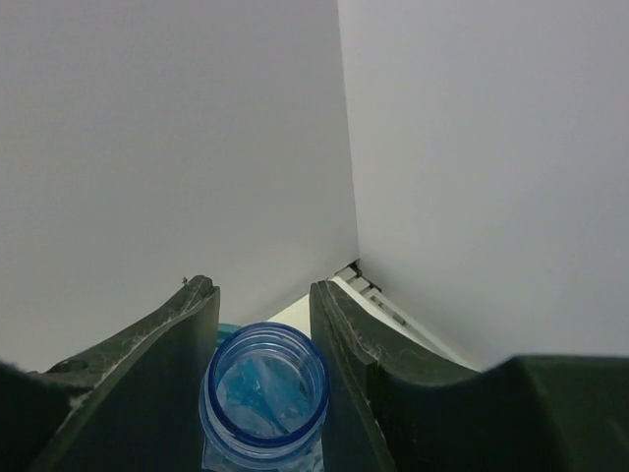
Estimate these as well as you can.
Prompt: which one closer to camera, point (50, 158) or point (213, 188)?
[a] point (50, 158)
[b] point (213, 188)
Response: [a] point (50, 158)

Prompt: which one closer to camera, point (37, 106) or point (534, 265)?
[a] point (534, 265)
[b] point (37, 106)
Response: [b] point (37, 106)

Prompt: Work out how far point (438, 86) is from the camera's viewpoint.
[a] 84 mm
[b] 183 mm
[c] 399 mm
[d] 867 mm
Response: [c] 399 mm

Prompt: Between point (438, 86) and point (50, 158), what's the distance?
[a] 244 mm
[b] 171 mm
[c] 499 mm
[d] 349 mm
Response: [d] 349 mm

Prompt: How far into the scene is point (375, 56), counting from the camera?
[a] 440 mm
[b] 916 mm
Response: [a] 440 mm

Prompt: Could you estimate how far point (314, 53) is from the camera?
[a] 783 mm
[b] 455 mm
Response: [b] 455 mm

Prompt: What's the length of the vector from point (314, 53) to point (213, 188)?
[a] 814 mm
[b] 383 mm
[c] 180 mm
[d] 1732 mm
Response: [c] 180 mm

